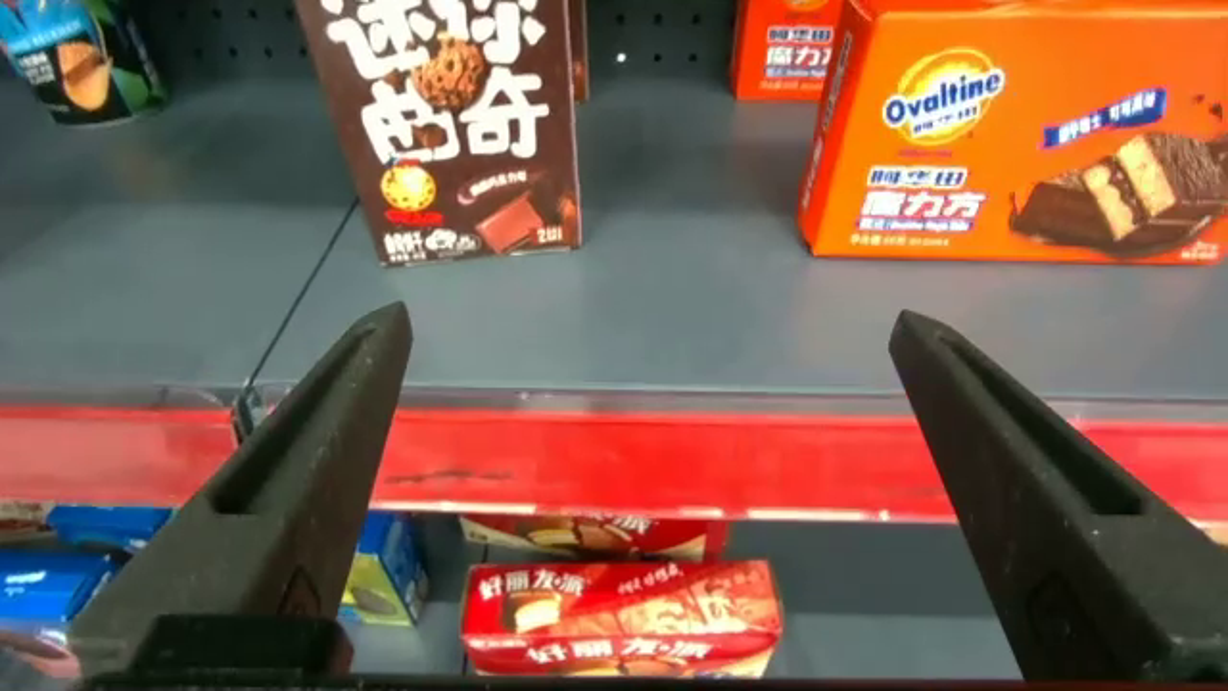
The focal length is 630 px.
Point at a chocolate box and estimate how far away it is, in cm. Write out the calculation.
Position in the image: (461, 125)
Endpoints: (338, 133), (574, 123)
Apparent span = sqrt((574 - 338)^2 + (133 - 123)^2) = 236 px
Actual span: about 8.9 cm
Depth = focal length * actual span / apparent span = 630 * 8.9 / 236 = 23.8 cm
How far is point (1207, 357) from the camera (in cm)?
23.9
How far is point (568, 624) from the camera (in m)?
0.49
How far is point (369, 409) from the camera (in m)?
0.10
